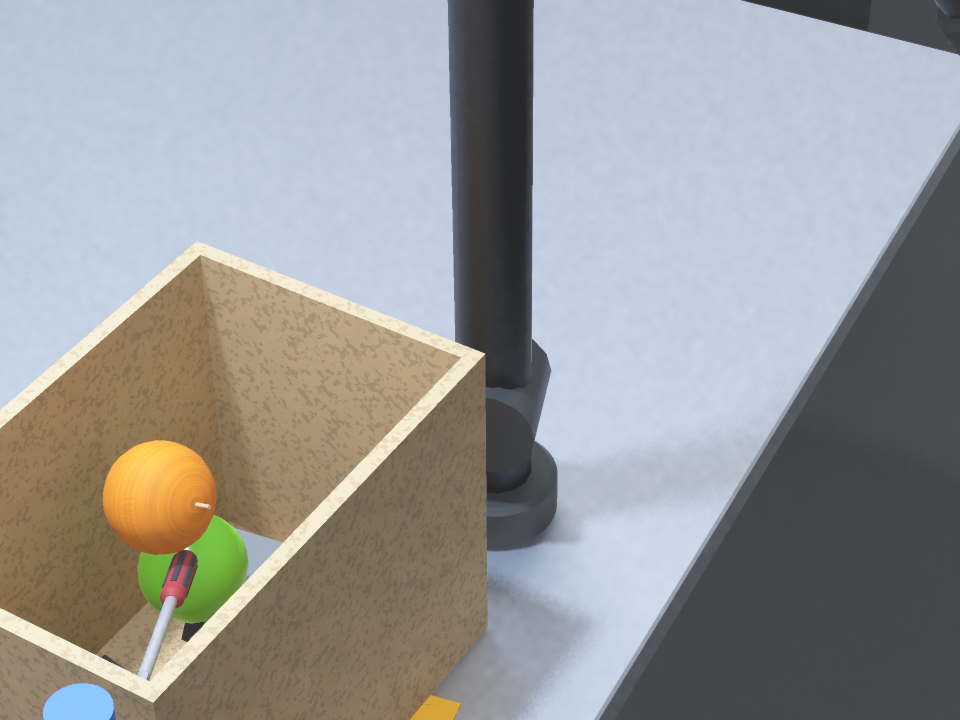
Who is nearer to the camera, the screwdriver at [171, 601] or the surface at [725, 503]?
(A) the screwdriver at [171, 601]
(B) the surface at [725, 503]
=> A
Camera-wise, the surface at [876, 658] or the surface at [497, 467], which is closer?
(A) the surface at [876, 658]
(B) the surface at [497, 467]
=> B
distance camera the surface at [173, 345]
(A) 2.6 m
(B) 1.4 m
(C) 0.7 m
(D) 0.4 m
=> B
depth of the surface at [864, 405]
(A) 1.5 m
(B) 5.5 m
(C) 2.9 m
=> C
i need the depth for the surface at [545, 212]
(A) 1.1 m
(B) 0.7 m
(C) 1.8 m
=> C
